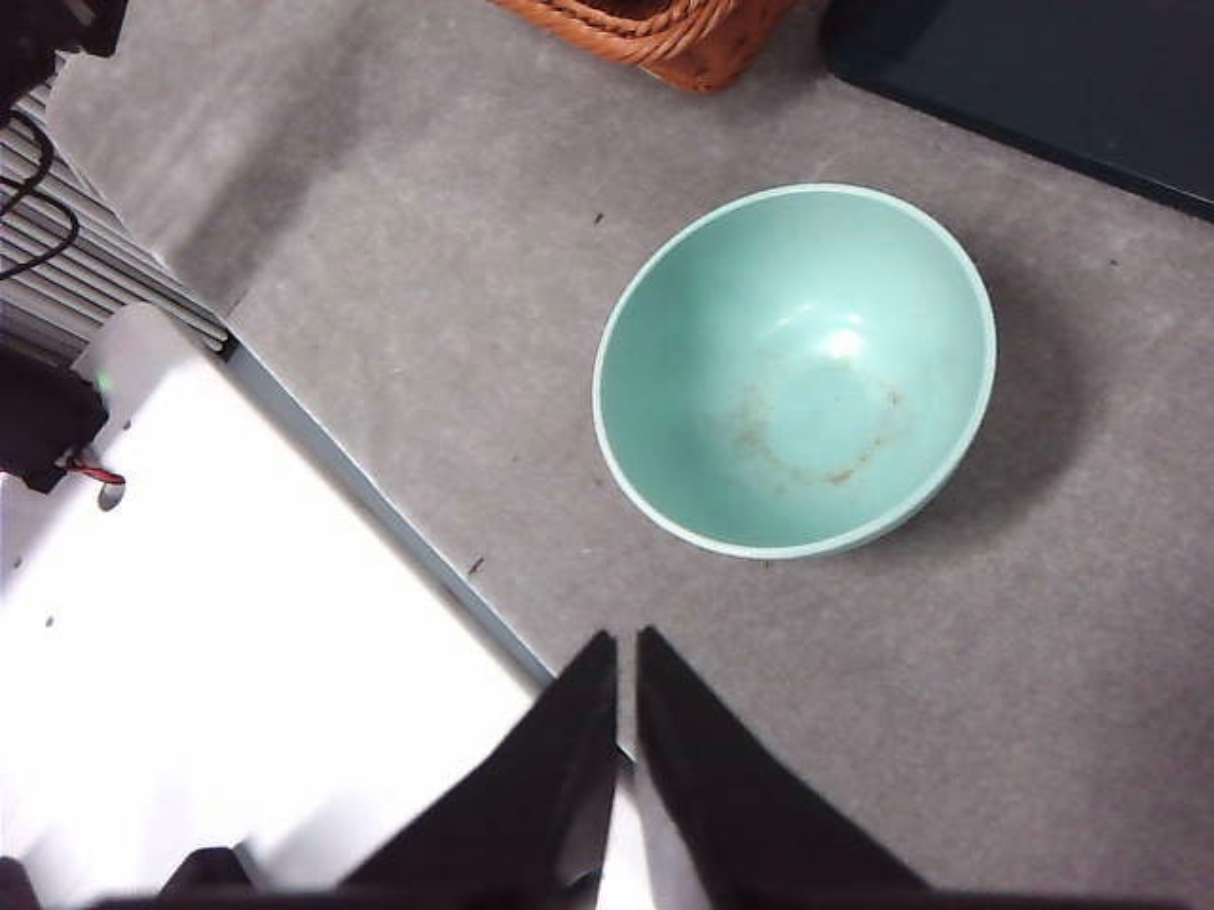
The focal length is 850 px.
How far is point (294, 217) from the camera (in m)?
0.456
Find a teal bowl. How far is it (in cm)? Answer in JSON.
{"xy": [793, 368], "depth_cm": 30.9}
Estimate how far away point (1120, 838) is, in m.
0.228
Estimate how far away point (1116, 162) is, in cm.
28.1
